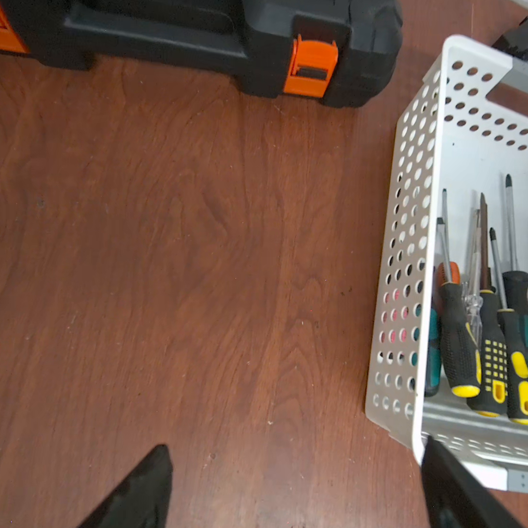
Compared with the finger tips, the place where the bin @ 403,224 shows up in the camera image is higher.
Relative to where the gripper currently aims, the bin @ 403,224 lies 86 mm to the right and 3 mm up.
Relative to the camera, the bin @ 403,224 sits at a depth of 259 mm.
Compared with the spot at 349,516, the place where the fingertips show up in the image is higher.
